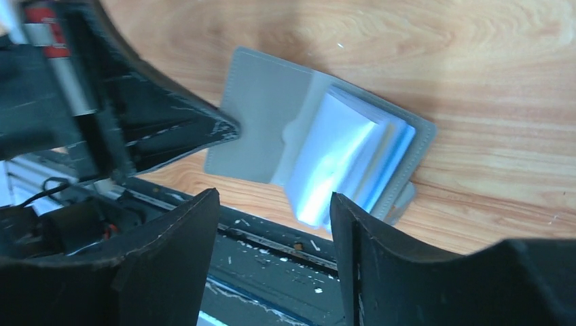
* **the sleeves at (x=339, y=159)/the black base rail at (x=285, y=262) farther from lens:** the black base rail
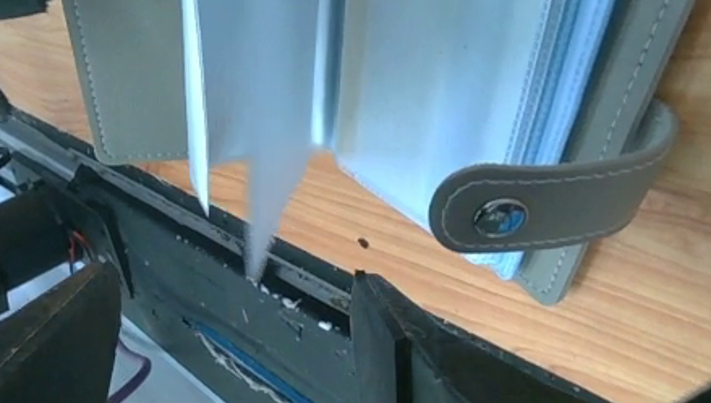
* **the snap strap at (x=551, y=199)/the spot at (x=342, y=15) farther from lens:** the spot at (x=342, y=15)
